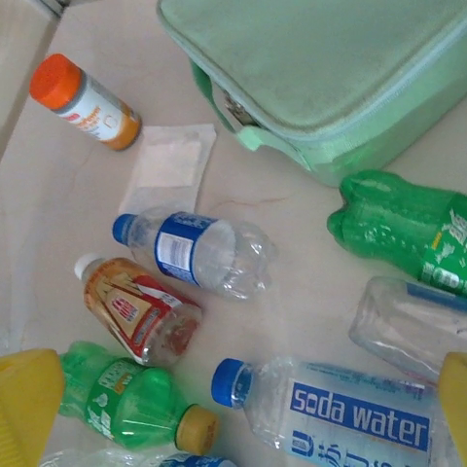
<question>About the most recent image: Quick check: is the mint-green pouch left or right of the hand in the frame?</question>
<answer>Right</answer>
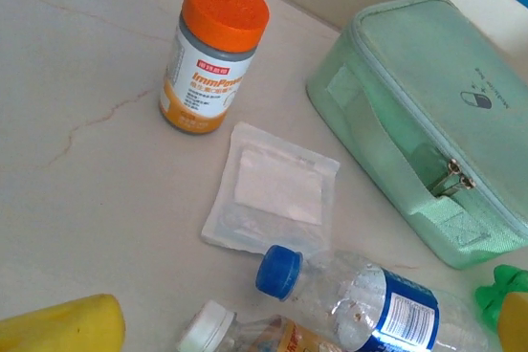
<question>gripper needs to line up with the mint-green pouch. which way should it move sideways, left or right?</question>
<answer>Right</answer>
